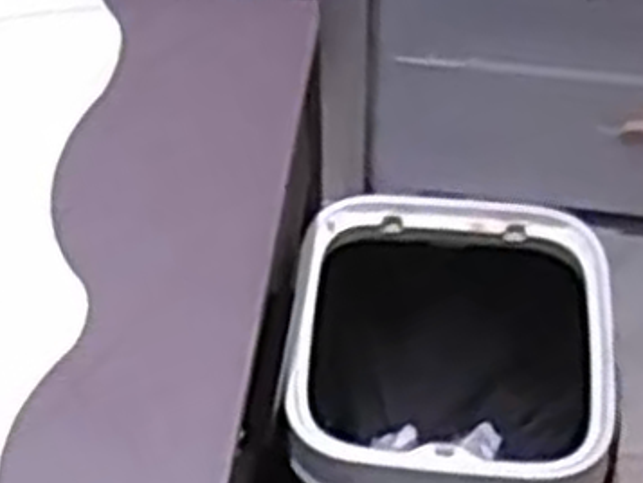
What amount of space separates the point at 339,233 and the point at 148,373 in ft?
0.82

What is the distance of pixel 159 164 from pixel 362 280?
0.22m

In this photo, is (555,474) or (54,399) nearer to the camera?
(54,399)

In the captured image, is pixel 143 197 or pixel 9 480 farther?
pixel 143 197

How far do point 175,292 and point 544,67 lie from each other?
513 millimetres

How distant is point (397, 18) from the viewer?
1.16 m

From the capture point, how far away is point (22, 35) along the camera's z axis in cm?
92.6

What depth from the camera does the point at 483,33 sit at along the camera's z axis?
3.783ft

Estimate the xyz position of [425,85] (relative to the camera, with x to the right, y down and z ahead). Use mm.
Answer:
(96, -145, 1216)

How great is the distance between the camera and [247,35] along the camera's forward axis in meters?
0.93

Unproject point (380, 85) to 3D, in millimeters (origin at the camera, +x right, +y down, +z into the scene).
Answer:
(55, -147, 1233)

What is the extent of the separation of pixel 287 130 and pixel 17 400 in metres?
0.26

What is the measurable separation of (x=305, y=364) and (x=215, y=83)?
205 millimetres

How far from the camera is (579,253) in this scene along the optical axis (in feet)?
3.12

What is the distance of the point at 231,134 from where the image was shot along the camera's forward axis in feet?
2.88

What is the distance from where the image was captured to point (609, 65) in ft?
3.80

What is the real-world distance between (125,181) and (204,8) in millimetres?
169

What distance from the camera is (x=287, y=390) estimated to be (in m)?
0.88

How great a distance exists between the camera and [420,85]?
1.22m

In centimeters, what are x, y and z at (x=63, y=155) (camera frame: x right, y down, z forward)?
(-17.3, -5.8, 86.1)
